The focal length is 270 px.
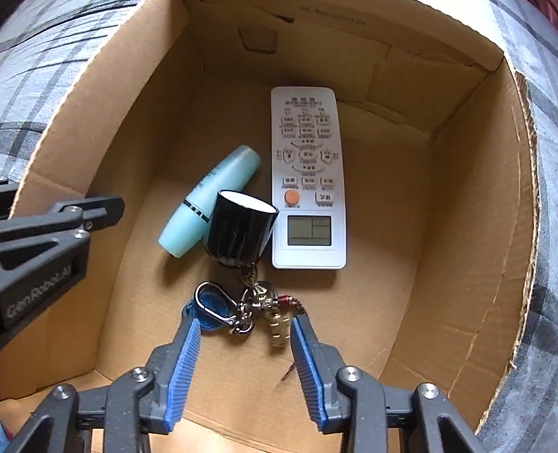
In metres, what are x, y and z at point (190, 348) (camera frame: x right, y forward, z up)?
(-0.034, 0.094, -0.047)

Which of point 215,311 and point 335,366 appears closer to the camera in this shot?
point 335,366

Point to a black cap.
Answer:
(240,228)

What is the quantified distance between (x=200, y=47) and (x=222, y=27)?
3.1cm

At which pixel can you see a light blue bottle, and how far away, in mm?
[208,201], 165 mm

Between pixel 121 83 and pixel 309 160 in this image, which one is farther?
pixel 309 160

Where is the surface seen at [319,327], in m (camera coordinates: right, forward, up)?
(0.028, 0.170, -0.066)

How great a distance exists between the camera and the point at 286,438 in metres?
0.153

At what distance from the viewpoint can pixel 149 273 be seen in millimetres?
180

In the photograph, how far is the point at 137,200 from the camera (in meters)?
0.183

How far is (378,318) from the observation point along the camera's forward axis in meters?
0.170

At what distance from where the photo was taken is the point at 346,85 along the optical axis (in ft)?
0.612

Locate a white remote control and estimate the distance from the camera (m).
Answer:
[307, 177], 0.170 m

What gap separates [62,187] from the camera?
0.104 meters

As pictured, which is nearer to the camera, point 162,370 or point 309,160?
point 162,370

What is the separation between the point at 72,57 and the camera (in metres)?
0.253

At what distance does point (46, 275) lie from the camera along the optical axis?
0.060 metres

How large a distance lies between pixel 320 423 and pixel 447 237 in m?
0.136

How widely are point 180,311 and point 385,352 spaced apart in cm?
14.8

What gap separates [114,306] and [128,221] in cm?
6.8
